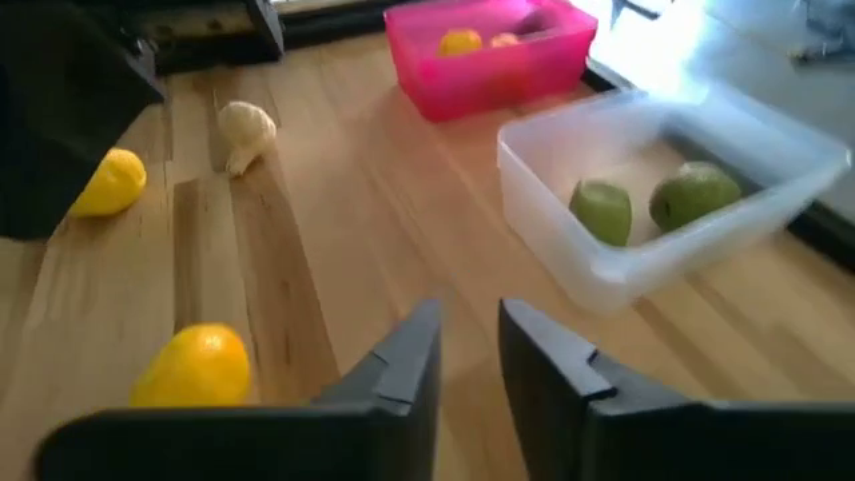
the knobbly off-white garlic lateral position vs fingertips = left: 7 inches
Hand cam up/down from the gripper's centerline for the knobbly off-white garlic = up
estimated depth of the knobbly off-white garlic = 14 inches
